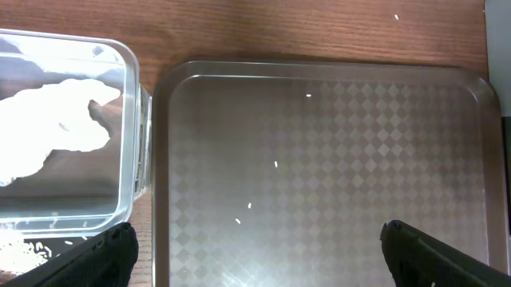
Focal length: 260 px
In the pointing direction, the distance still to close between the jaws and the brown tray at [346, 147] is 198 millimeters.
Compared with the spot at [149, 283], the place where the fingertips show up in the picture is higher.
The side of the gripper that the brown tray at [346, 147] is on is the right.
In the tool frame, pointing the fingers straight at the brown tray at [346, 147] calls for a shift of 104 millimeters to the right and 63 millimeters down.
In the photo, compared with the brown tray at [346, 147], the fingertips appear lower.
